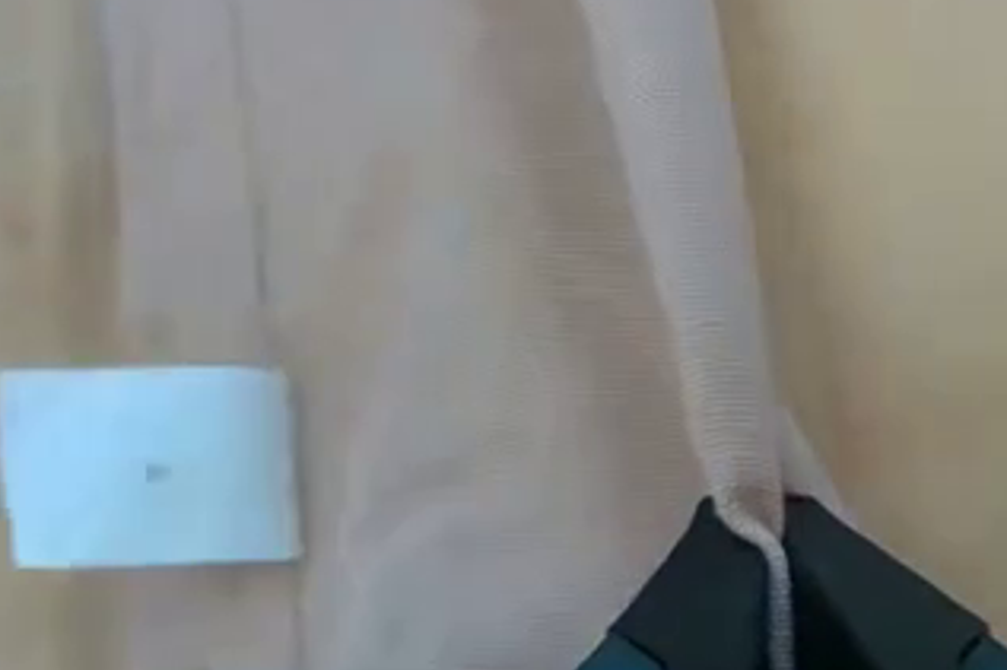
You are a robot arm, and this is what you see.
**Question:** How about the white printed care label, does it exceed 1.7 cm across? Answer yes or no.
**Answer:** yes

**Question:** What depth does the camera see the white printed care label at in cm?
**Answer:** approximately 15.9 cm

